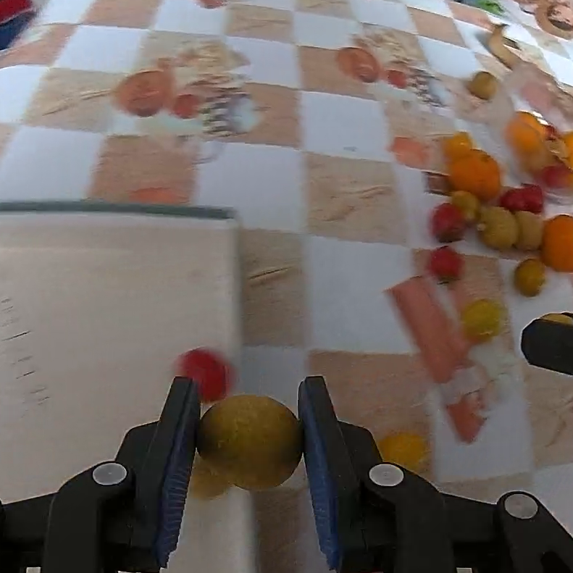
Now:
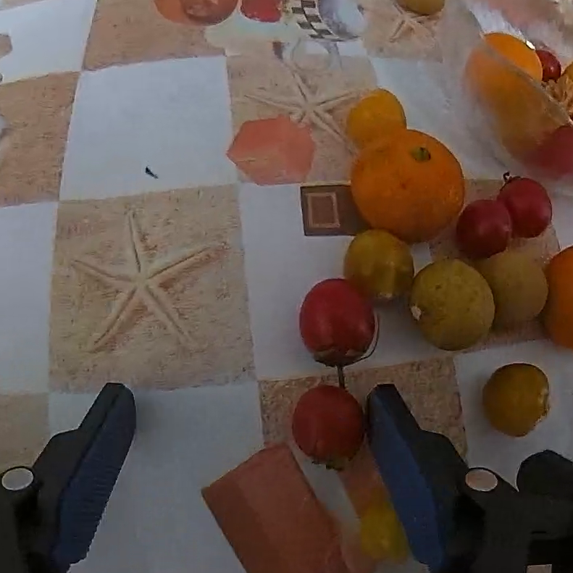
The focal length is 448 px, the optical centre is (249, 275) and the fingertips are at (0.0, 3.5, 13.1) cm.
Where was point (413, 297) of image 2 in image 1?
[480, 220]
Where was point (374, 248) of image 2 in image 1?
[463, 195]
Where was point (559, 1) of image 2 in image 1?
[562, 97]
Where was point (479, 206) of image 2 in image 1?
[509, 192]
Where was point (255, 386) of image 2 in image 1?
[408, 249]
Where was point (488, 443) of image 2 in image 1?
[516, 300]
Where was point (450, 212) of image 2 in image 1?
[496, 189]
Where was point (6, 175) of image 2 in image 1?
[265, 131]
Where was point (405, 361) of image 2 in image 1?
[476, 254]
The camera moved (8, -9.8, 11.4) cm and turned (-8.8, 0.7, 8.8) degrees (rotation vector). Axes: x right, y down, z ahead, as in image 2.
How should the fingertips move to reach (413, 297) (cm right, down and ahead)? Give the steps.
In image 1: (480, 220)
Lens distortion: too large to triangulate
Estimated depth: about 12.2 cm
Right of the camera: about 4.7 cm
Down from the camera: about 0.6 cm
From the fingertips = (right, down, depth) - fingertips = (4.7, 0.6, 12.2) - (0.0, 3.5, 13.1) = (4.7, -2.9, -0.9) cm
Is that point where the fingertips would close? no
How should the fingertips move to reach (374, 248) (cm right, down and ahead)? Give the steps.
In image 1: (463, 195)
Lens distortion: too large to triangulate
Estimated depth: about 12.4 cm
Right of the camera = (x - centre x) * depth / focal length = (374 - 249) * 12.4 / 448 = 3.5 cm
Down from the camera = (y - centre y) * depth / focal length = (248 - 275) * 12.4 / 448 = -0.7 cm
From the fingertips = (right, down, depth) - fingertips = (3.5, -0.7, 12.4) - (0.0, 3.5, 13.1) = (3.5, -4.2, -0.7) cm
Is that point where the fingertips would close? no
